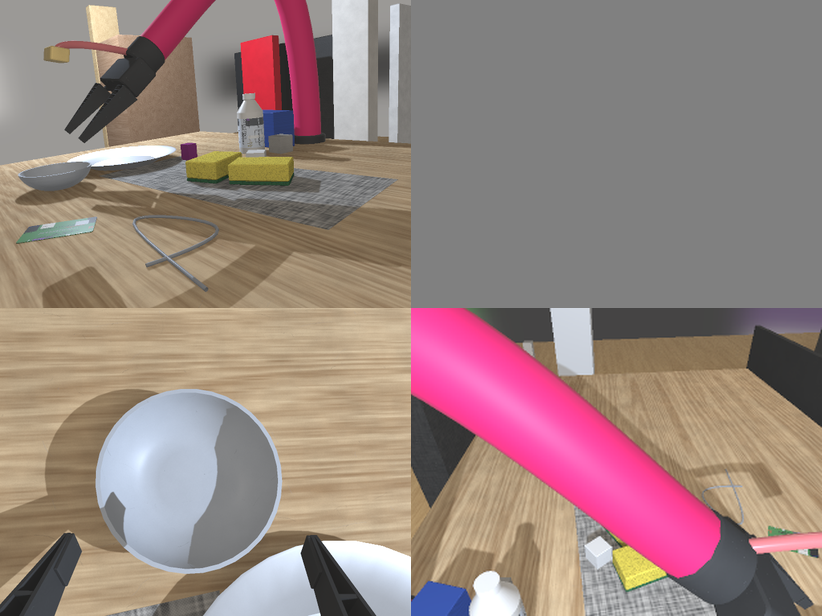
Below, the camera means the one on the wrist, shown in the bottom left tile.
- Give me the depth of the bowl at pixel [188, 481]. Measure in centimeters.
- 22.5 cm.
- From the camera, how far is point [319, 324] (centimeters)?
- 26.8 cm.
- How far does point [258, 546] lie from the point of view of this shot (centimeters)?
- 22.4 cm.
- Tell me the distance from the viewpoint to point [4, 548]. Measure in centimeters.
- 20.8 cm.
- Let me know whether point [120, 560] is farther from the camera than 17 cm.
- Yep.
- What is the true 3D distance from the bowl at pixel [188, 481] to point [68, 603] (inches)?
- 4.9 in.
